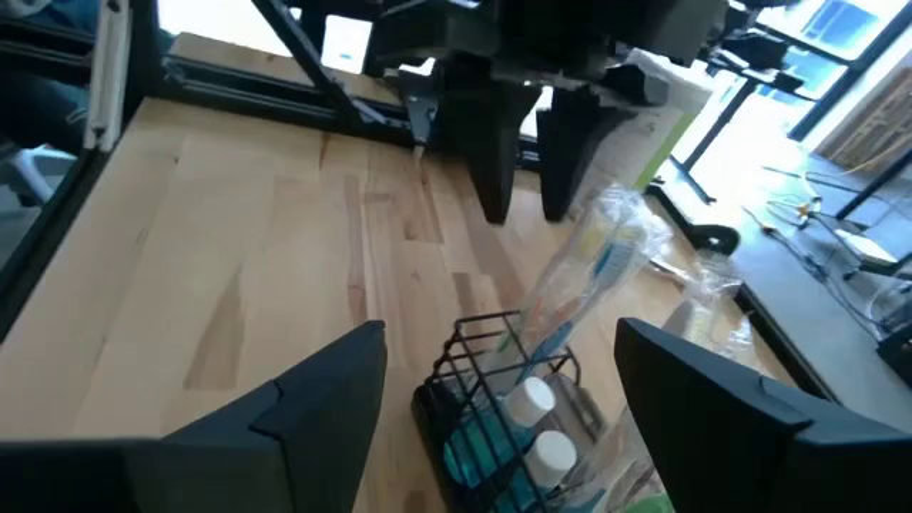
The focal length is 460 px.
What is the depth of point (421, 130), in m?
0.60
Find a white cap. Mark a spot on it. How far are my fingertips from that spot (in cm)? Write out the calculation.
Where the fingertips would meet: at (509, 334), depth ≈ 10.9 cm
White cap: at (530, 398), depth ≈ 26.2 cm
Forward = object depth - fingertip depth = 26.2 - 10.9 = 15.3 cm
Right of the fingertips ≈ 2.7 cm
Down from the fingertips ≈ 6.3 cm
Total distance = sqrt(forward^2 + right^2 + down^2) = sqrt(15.3^2 + 2.7^2 + 6.3^2) = 16.8 cm
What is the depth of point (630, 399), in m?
0.10
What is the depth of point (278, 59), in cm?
64.2
